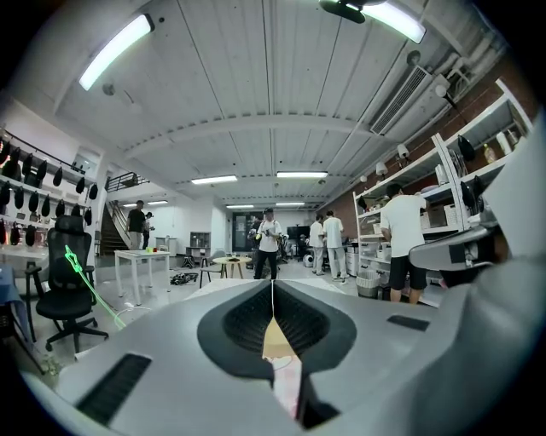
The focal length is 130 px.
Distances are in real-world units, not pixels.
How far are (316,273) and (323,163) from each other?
3096 mm

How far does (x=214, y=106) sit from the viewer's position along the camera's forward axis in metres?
1.497

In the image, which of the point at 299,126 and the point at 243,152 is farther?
the point at 243,152

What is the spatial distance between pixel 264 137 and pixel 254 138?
0.668 feet

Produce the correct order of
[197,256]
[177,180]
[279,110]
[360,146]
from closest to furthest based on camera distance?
[279,110]
[360,146]
[177,180]
[197,256]

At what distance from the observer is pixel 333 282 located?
8.613ft

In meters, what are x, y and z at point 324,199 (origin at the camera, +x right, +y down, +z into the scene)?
(2.317, -0.843, 5.476)

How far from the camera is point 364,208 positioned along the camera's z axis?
2.259 m

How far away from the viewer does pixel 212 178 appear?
9.733 ft

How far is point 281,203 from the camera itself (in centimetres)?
540.6

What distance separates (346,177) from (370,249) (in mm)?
2735

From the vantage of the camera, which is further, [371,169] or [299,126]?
[371,169]

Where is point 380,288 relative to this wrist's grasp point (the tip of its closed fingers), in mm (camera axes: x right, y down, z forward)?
(1559, 959, 1294)

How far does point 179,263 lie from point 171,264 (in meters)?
0.350

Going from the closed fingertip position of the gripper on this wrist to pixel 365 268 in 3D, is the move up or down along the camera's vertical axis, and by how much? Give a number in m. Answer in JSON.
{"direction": "down", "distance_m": 0.880}

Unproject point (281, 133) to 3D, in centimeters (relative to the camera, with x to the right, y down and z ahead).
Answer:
(17.9, -161.9, 217.7)

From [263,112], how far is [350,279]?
3815 millimetres

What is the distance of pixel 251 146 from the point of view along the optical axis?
8.338 feet

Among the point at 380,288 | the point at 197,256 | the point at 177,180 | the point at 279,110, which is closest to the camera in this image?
the point at 380,288

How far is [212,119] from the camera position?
1732 millimetres

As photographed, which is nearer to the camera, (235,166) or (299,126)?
(299,126)

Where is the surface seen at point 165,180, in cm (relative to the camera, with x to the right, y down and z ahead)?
(-347.6, -125.1, 338.2)

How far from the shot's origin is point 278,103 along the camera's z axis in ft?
5.059

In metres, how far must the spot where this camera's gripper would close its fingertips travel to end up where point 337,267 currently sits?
3.589

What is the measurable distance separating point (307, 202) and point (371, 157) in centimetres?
310.1

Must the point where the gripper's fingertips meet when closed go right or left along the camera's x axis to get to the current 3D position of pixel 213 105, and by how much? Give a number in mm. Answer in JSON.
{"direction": "left", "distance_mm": 890}

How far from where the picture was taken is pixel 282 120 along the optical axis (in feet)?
5.653
